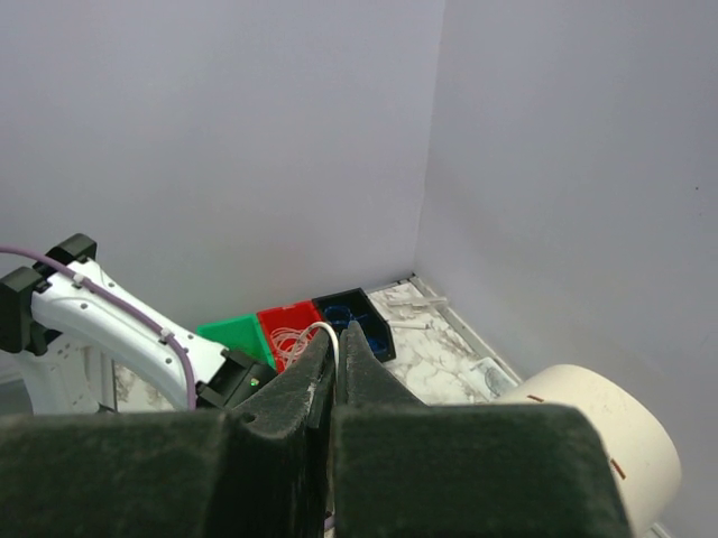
The camera's distance to the spot at (637, 93) comes out to 56.9cm.
The estimated depth of the spot at (606, 200) from the camera is 64.3cm.
From where the picture was taken, the spot at (169, 497) is about 3.0cm away.
The depth of the spot at (0, 342) is 43.5cm.
The depth of the spot at (159, 378) is 41.4cm.
From the spot at (487, 170) to the spot at (0, 342) it is 78.9cm.
From the viewpoint of this photo, the spot at (668, 390) is 62.0cm away.
